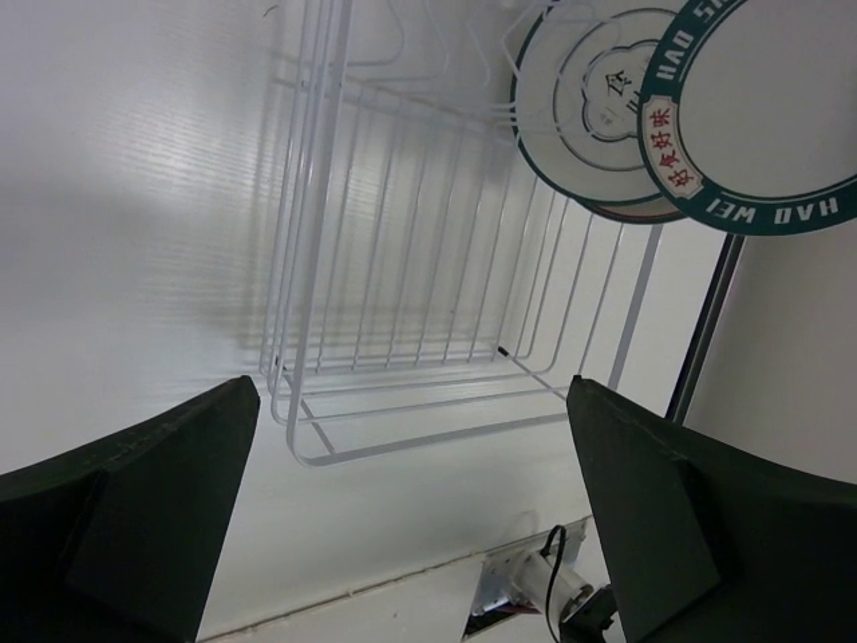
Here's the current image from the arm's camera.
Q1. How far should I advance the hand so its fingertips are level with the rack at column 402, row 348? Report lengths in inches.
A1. 7.6

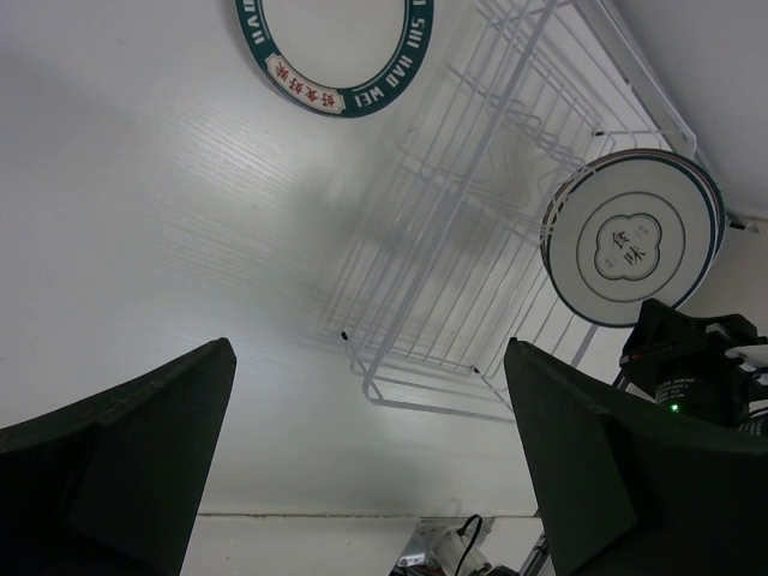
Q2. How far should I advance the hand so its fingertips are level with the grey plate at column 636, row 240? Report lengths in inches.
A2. 10.9

